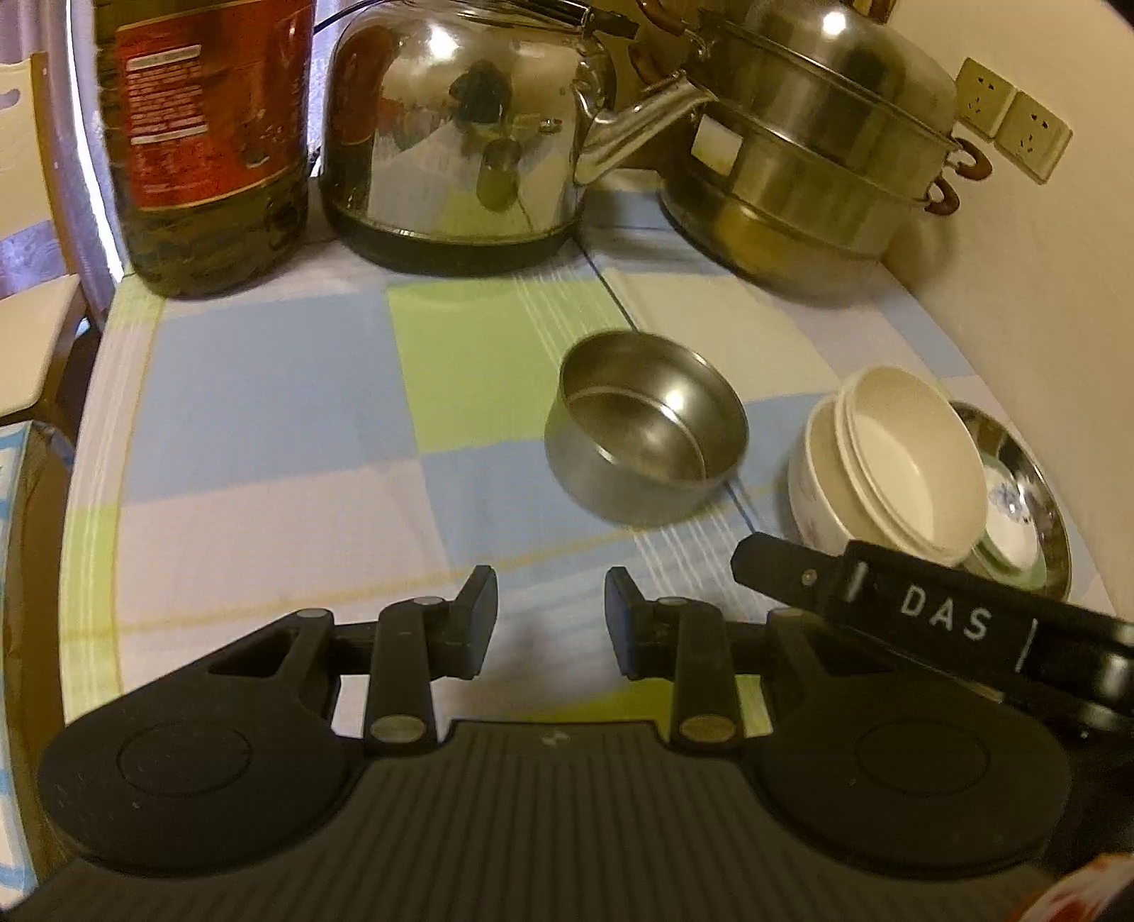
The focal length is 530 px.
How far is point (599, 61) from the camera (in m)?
0.305
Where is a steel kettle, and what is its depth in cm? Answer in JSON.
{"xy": [454, 135], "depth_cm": 30.2}
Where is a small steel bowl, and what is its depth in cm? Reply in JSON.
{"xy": [642, 430], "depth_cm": 33.0}
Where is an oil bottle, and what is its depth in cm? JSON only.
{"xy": [213, 142], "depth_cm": 23.1}
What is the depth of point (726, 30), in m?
0.319
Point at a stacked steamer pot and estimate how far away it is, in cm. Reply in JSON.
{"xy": [816, 157], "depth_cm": 34.5}
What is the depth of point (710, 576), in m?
0.280
